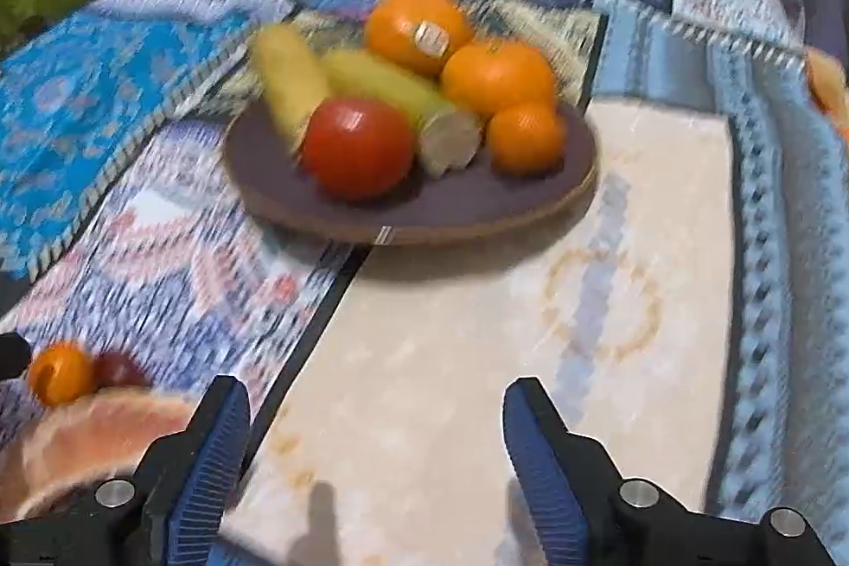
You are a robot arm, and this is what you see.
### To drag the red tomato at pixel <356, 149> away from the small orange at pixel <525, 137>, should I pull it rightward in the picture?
No

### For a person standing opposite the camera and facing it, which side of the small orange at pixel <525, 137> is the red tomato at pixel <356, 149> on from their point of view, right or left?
Right

